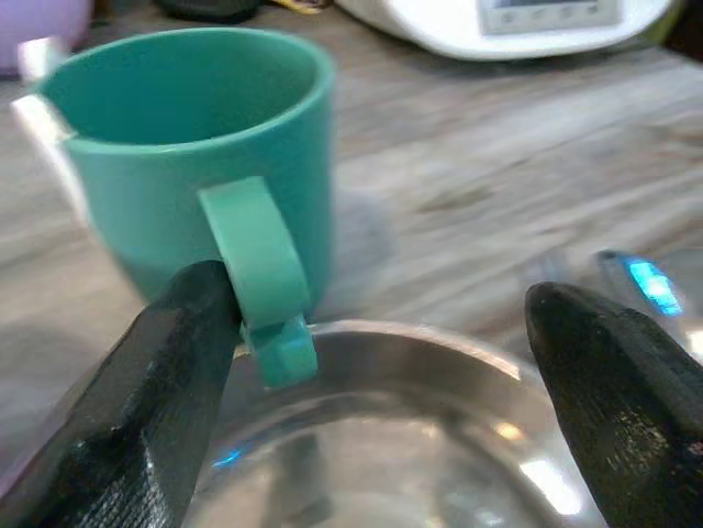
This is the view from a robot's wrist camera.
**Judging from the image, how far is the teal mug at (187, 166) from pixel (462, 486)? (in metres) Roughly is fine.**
0.12 m

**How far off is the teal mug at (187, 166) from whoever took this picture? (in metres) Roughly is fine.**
0.10 m

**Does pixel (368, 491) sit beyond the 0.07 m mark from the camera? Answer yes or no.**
Yes

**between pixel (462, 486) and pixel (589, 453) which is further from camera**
Pixel (462, 486)

